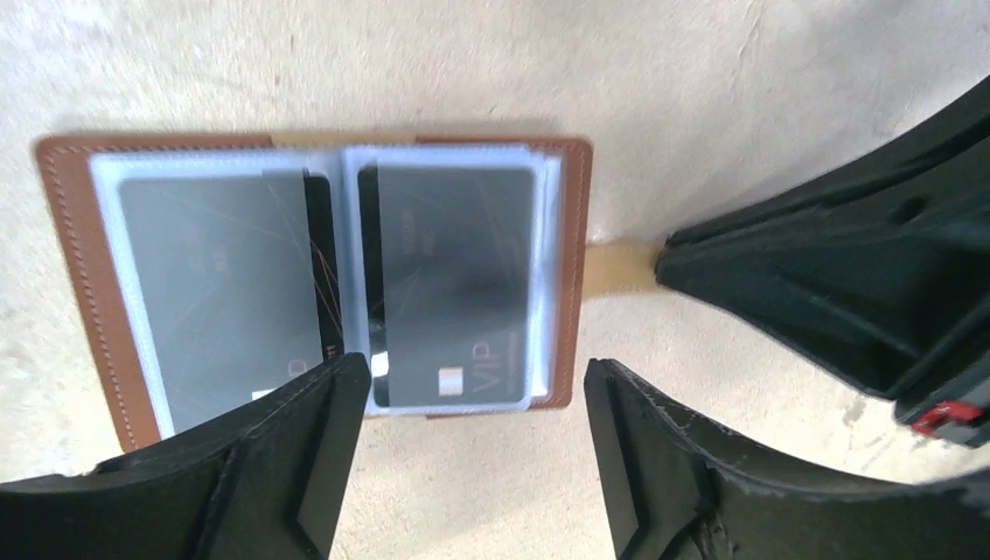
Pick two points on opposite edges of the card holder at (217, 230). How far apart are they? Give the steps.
True size ≈ 16.0 cm
Edge pixels: (77, 292), (580, 286)
Apparent size = √((580 - 77)² + (292 - 286)²) = 503 px
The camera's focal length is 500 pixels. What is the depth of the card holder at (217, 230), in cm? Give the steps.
Depth = focal length × true size / apparent size = 500 × 16.0 / 503 = 15.9 cm
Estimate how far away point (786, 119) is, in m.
0.201
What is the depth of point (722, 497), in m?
0.063
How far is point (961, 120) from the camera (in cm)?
12.0
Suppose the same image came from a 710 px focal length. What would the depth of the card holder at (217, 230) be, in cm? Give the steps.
Depth = focal length × true size / apparent size = 710 × 16.0 / 503 = 22.6 cm
